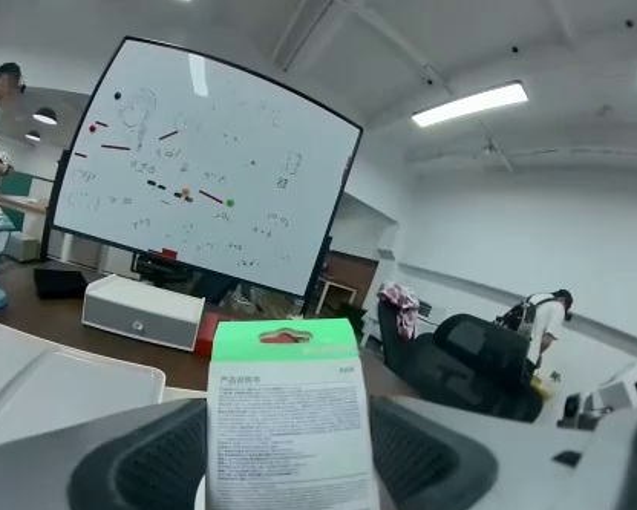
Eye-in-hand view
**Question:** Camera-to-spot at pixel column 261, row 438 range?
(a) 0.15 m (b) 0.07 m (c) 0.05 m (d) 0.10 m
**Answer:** (b)

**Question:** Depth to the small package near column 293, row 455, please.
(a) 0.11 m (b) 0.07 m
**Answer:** (b)

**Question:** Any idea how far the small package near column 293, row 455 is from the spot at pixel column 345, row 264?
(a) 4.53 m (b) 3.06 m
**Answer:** (a)

